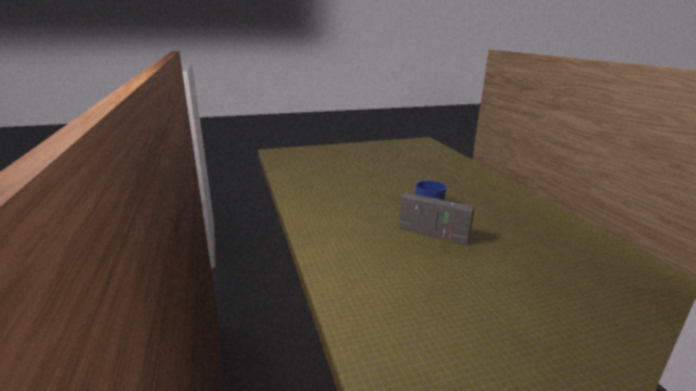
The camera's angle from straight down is 67 deg.
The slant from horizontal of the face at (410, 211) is 90 deg.
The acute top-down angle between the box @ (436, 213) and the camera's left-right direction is 29 deg.
